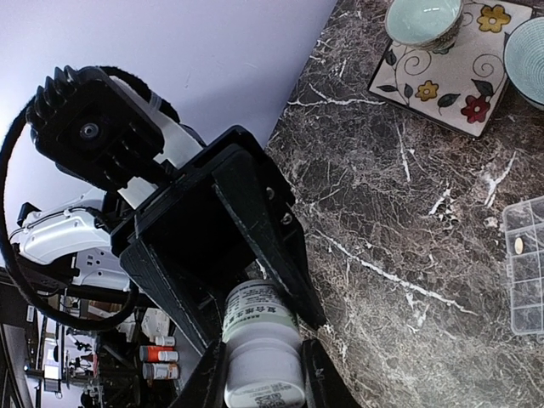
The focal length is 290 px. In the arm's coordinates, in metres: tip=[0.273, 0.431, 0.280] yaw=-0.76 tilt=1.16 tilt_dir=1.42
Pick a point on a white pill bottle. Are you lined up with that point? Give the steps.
White pill bottle: pixel (261, 335)
Spot straight below the gripper: (264, 352)
Offset right in the image ≈ 0.007 m
Offset up in the image ≈ 0.006 m
Image right, in the arm's axes = (cos(yaw), sin(yaw)) = (cos(-0.76), sin(-0.76)) = (0.725, -0.689)
Image up, in the arm's axes = (-sin(yaw), cos(yaw)) = (0.689, 0.725)
Move = offset right · image right + offset up · image up = 0.007 · (0.725, -0.689) + 0.006 · (0.689, 0.725) = (0.009, 0.000) m
Goal = tip + move = (0.273, 0.431) + (0.009, 0.000) = (0.282, 0.431) m
Distance to move = √(0.009² + 0.000²) = 0.009 m
Lined up (within 0.02 m)? 0.009 < 0.02, so yes
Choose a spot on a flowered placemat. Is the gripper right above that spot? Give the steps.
Flowered placemat: pixel (454, 85)
Spot straight below the gripper: (264, 352)
Offset right in the image ≈ 0.062 m
Offset up in the image ≈ 0.266 m
Image right, in the arm's axes = (cos(yaw), sin(yaw)) = (cos(-0.76), sin(-0.76)) = (0.725, -0.689)
Image up, in the arm's axes = (-sin(yaw), cos(yaw)) = (0.689, 0.725)
Move = offset right · image right + offset up · image up = 0.062 · (0.725, -0.689) + 0.266 · (0.689, 0.725) = (0.228, 0.150) m
Goal = tip + move = (0.273, 0.431) + (0.228, 0.150) = (0.501, 0.581) m
Distance to move = √(0.228² + 0.150²) = 0.273 m
Lined up (within 0.02 m)? 0.273 ≥ 0.02, so no
